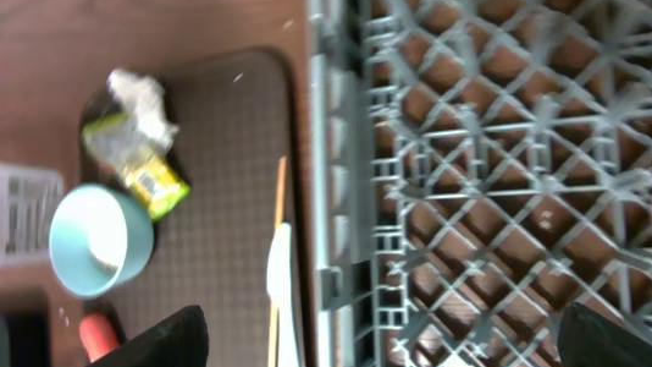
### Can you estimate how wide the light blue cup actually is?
Approx. 4.8 in.

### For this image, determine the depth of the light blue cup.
Approx. 18.3 in.

